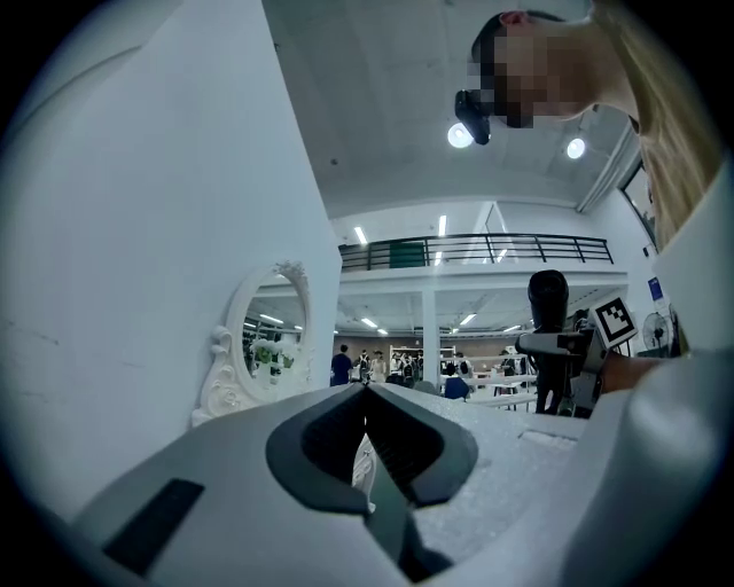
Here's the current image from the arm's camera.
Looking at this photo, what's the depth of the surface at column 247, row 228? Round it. Roughly 64 centimeters
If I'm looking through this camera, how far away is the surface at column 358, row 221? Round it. Roughly 492 centimeters
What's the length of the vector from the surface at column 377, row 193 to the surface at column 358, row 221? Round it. Roughly 102 centimeters
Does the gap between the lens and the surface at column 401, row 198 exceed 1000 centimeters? No
